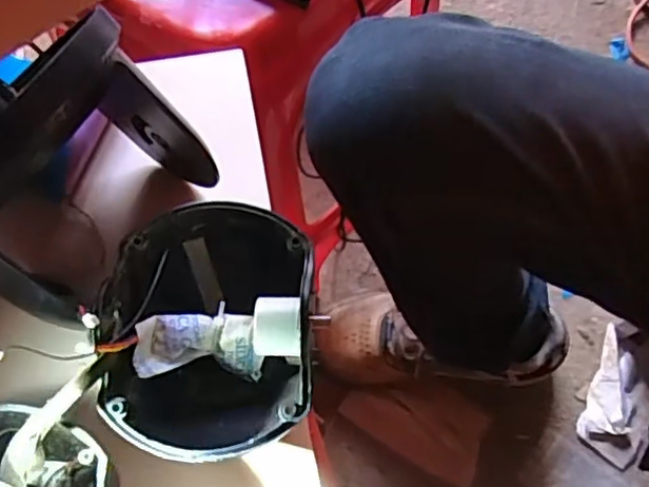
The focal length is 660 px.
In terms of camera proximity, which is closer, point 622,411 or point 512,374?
point 512,374

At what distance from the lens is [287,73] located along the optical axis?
47.5 centimetres

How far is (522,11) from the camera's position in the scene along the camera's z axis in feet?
3.096

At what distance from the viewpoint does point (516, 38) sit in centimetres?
37.7

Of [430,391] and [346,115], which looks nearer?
[346,115]

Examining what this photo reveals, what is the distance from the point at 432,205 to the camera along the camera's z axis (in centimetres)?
37.9

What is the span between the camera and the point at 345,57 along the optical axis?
0.373 metres

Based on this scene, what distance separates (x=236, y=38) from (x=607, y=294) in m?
0.312

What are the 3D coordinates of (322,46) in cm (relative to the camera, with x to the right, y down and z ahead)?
(-0.1, -14.1, 47.5)

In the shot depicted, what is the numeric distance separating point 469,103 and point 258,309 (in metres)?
0.161

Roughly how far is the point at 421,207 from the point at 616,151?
0.114 metres

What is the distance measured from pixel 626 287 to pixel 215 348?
1.004 ft

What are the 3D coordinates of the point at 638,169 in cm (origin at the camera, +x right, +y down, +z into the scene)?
(18.2, -4.3, 38.2)

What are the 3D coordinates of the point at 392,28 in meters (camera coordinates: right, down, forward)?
(0.037, -0.118, 0.363)

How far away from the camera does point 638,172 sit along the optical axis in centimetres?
38.3

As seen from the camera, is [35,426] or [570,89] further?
[570,89]

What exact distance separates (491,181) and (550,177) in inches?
1.33

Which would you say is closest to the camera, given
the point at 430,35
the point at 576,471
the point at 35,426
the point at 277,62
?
the point at 35,426

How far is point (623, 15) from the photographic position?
3.074 ft

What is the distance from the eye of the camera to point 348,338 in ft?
2.389

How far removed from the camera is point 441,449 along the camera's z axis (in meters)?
0.736

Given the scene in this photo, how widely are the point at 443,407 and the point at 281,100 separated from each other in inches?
16.70

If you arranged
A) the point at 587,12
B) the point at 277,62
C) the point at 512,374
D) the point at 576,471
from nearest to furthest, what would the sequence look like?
1. the point at 277,62
2. the point at 512,374
3. the point at 576,471
4. the point at 587,12
